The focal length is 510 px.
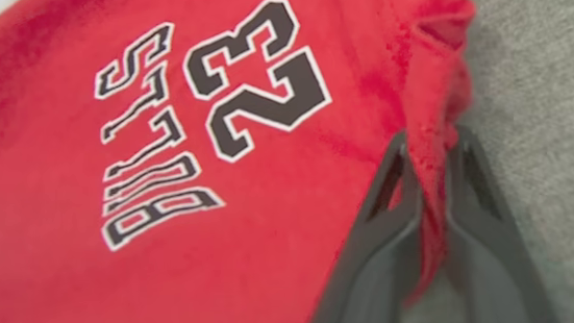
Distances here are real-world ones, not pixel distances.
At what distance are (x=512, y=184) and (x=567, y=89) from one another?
21mm

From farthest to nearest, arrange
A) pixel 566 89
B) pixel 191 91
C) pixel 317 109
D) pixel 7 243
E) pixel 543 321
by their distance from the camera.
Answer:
pixel 7 243, pixel 191 91, pixel 317 109, pixel 566 89, pixel 543 321

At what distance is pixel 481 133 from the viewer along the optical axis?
0.097 m

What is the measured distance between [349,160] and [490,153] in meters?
0.029

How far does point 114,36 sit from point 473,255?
0.121 metres

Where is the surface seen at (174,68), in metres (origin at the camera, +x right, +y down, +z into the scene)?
(-0.028, -0.024, 0.141)

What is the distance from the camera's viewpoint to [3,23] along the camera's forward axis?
0.163m

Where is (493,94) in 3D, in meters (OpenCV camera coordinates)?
(0.041, -0.013, 0.097)

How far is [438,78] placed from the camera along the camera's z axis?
0.306 ft

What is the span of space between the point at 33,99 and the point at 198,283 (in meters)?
0.081

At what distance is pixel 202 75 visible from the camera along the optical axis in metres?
0.136

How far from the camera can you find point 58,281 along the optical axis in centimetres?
14.7

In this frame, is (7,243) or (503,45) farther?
(7,243)

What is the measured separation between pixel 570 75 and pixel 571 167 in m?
0.018

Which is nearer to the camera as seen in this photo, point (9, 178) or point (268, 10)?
point (268, 10)

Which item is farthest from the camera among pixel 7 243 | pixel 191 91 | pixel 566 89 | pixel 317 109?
pixel 7 243

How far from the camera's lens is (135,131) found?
14.5cm

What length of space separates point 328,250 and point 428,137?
31 millimetres

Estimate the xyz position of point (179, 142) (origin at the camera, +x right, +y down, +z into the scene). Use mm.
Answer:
(-25, -5, 135)

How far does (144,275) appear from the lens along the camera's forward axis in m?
0.132

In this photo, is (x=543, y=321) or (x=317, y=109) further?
(x=317, y=109)

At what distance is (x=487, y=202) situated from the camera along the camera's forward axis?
84mm

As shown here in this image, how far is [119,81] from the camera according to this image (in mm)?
151
